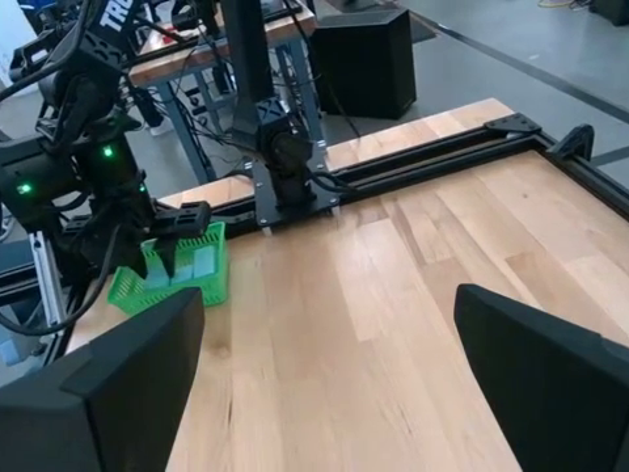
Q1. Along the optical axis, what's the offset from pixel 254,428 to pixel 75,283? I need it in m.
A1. 0.234m.

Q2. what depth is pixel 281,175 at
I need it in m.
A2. 0.608m.

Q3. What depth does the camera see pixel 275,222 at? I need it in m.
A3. 0.617m.

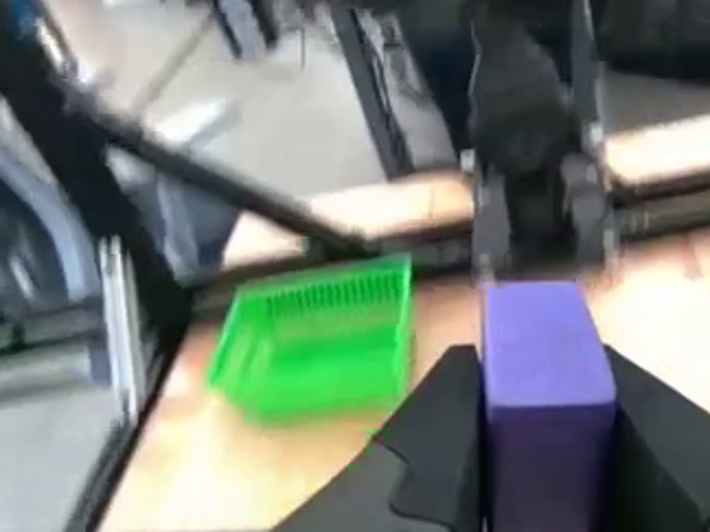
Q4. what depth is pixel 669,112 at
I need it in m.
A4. 2.256m.

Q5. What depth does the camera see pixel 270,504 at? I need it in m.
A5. 0.504m.

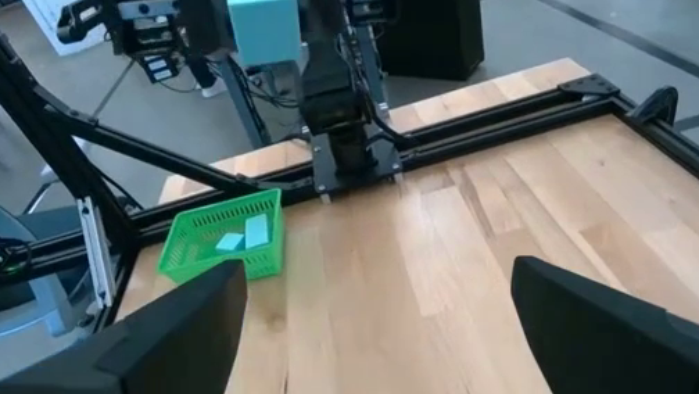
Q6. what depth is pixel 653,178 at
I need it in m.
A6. 0.513m.

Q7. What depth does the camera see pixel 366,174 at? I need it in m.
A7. 0.626m.

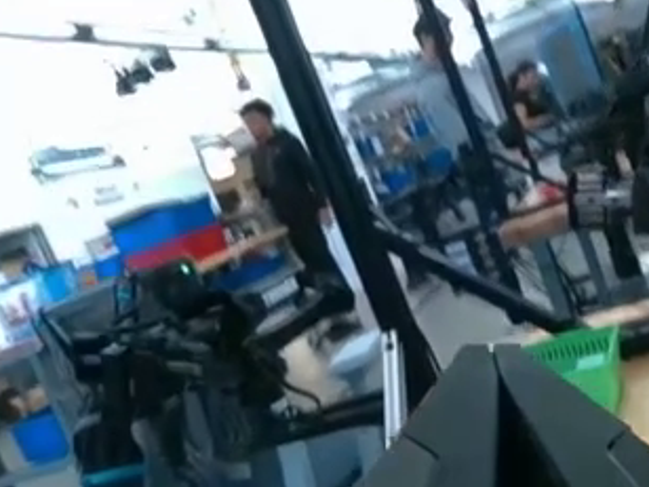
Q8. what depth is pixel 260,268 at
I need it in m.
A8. 4.478m.

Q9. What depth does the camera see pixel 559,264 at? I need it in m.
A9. 1.979m.

